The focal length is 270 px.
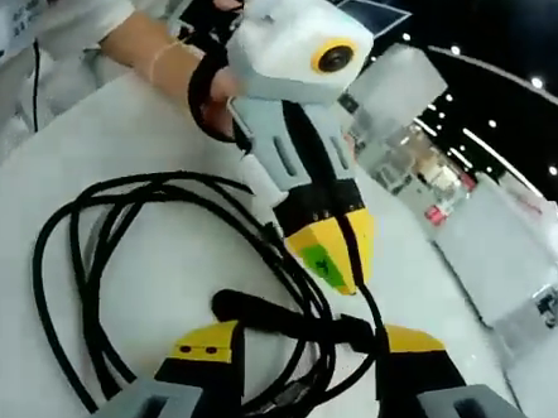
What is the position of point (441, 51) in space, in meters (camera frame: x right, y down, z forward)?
(2.553, -2.586, 3.178)

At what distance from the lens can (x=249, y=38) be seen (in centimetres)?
12.0

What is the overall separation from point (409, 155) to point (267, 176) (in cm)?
333.3

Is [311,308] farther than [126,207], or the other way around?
[311,308]

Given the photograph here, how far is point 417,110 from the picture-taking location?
4.09m

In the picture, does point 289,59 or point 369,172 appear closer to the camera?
point 289,59

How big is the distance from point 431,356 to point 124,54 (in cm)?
40.8

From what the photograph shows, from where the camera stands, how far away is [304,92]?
149 mm

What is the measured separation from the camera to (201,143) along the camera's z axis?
236mm

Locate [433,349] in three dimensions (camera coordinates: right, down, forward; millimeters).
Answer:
(53, 51, 74)

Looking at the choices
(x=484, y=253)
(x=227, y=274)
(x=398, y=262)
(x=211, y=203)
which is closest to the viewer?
(x=227, y=274)

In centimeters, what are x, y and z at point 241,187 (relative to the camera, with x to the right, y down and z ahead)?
(-3.2, -1.8, 22.5)

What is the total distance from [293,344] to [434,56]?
16.863 feet

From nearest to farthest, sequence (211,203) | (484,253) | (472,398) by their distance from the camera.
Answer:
(472,398) → (211,203) → (484,253)

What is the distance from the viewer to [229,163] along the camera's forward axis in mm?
246

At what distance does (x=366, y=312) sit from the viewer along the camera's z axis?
0.22 meters

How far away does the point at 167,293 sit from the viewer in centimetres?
11.8

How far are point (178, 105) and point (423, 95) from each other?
494.5 centimetres

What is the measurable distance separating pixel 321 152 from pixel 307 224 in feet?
0.17

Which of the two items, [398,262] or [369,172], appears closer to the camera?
[398,262]

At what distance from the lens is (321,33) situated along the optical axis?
0.358ft

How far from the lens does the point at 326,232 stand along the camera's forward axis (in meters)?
0.14

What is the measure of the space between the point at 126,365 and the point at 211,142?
213 millimetres
